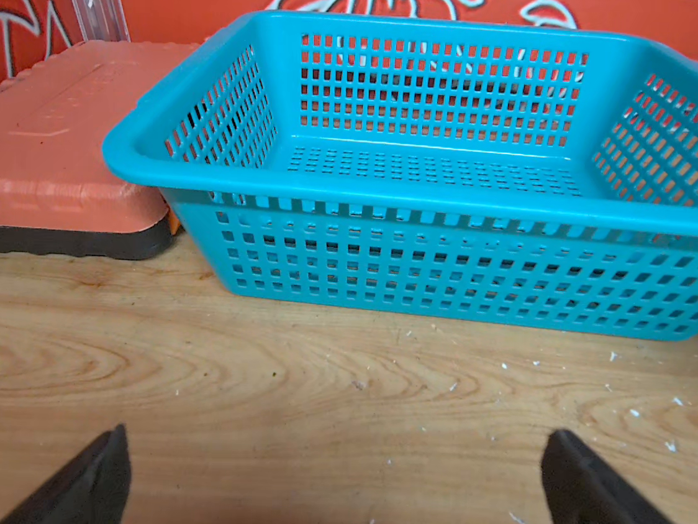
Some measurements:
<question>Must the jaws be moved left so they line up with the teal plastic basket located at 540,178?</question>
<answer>No</answer>
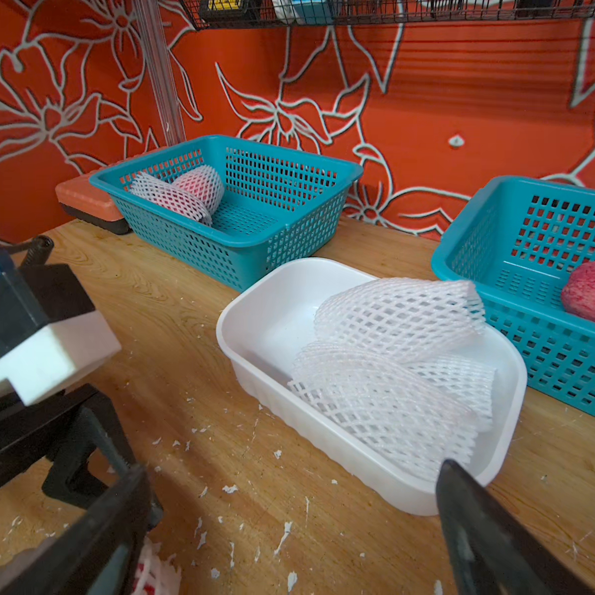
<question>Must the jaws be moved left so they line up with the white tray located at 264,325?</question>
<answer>Yes</answer>
